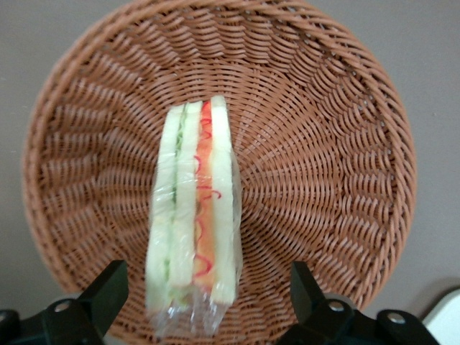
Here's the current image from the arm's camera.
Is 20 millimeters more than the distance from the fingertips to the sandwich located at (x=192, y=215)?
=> No
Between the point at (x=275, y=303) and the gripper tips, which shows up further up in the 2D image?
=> The gripper tips
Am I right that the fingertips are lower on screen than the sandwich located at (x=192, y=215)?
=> Yes
